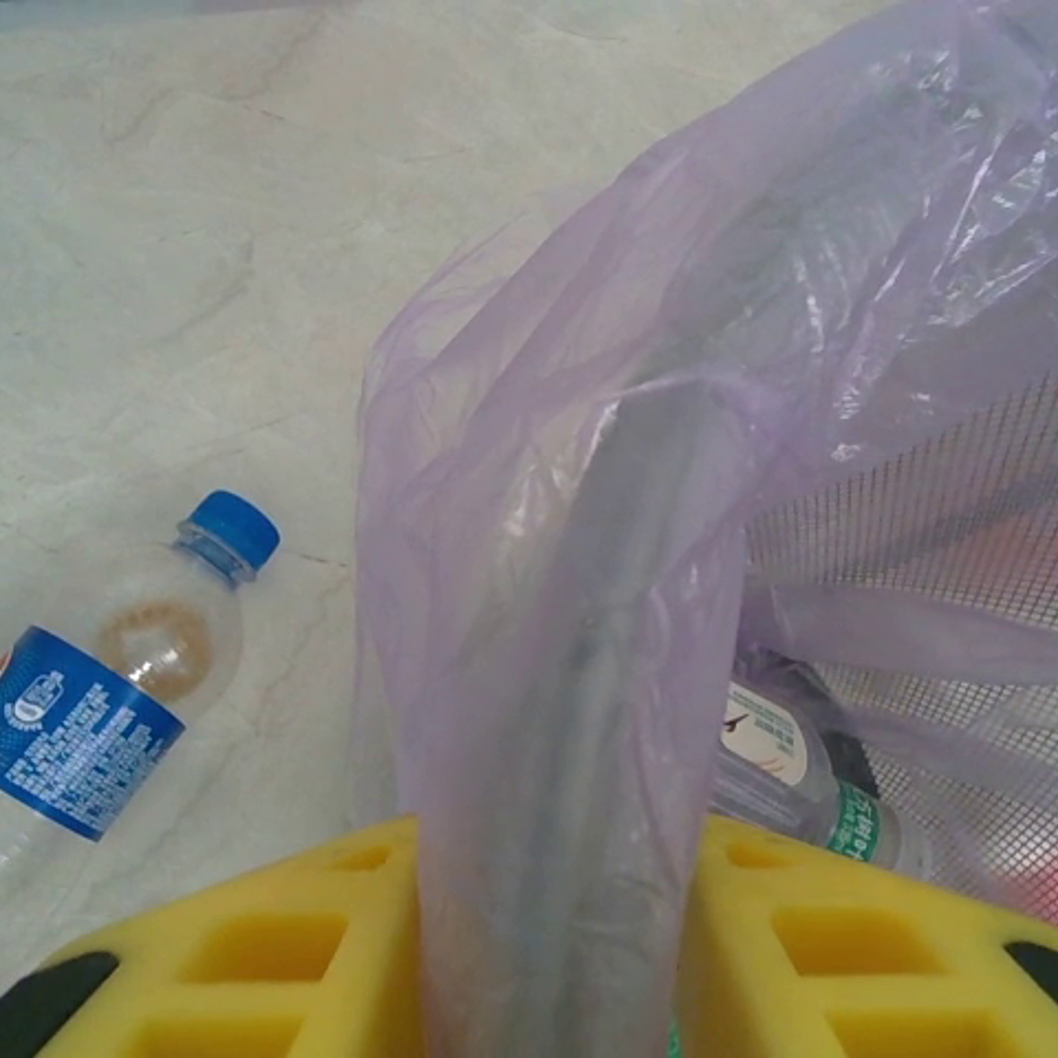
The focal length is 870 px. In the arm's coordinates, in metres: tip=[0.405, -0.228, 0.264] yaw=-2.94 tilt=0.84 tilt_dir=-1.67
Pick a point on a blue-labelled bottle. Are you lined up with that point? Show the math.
Blue-labelled bottle: pixel (76, 717)
Where the gripper would land if lowered straight down: (334, 842)
Offset right in the image ≈ -0.081 m
Offset up in the image ≈ 0.035 m
Image right, in the arm's axes = (cos(yaw), sin(yaw)) = (cos(-2.94), sin(-2.94)) = (-0.980, -0.200)
Image up, in the arm's axes = (-sin(yaw), cos(yaw)) = (0.200, -0.980)
Move = offset right * image right + offset up * image up = -0.081 * (-0.980, -0.200) + 0.035 * (0.200, -0.980) = (0.086, -0.018) m
Goal = tip + move = (0.405, -0.228) + (0.086, -0.018) = (0.491, -0.246) m
Distance to move = sqrt(0.086^2 + (-0.018)^2) = 0.088 m
Lined up (within 0.02 m)? 0.088 >= 0.02, so no
